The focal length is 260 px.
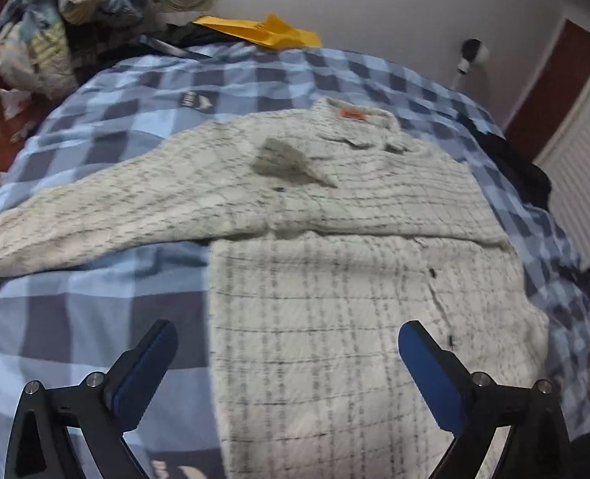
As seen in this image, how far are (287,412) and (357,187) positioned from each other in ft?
1.02

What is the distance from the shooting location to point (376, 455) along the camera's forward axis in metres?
0.19

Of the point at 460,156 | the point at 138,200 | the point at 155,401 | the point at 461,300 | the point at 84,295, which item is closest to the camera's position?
the point at 155,401

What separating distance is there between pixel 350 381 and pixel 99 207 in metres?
0.35

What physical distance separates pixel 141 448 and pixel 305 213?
30.9 centimetres

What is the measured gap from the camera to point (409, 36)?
144.3 cm

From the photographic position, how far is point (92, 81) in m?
0.47

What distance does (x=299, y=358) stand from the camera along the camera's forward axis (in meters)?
0.23

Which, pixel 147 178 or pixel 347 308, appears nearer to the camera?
pixel 347 308

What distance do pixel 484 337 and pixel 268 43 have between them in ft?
2.83

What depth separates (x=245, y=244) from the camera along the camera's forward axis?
0.28 m

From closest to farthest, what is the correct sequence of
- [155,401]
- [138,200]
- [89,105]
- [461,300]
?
[155,401] < [138,200] < [461,300] < [89,105]

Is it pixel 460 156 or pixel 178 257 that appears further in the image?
pixel 460 156

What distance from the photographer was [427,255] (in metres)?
0.33

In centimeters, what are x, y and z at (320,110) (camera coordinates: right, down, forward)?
(5.0, -24.9, 46.5)

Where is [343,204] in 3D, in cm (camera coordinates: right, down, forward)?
(6.5, -4.7, 35.2)

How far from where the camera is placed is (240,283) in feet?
0.86

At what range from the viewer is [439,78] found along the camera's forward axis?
1738mm

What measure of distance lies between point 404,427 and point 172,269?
0.30 m

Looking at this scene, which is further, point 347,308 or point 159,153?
point 159,153

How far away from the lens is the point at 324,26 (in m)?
1.41

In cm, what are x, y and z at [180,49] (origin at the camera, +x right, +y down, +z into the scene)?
(-33.9, -57.4, 59.0)

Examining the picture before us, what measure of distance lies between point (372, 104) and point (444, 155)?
22.3cm
